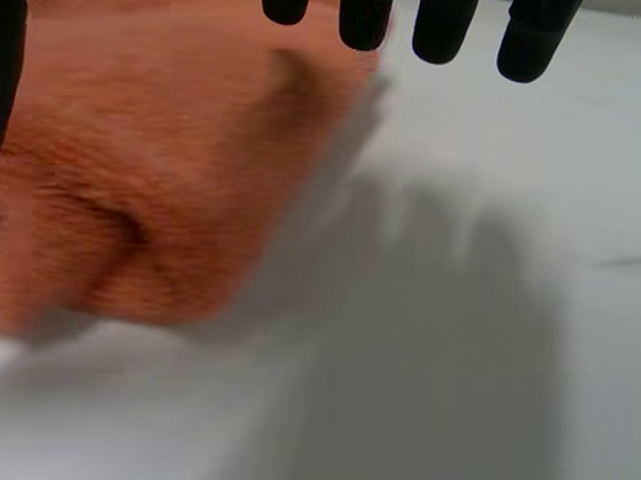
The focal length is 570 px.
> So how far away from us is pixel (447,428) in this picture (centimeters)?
12.5 cm
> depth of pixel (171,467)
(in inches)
4.3 in
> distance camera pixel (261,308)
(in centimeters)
15.2 cm
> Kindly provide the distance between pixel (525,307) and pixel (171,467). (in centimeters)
10.5 cm
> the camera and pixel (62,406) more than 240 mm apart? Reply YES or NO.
NO
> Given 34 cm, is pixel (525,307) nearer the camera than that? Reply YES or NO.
YES
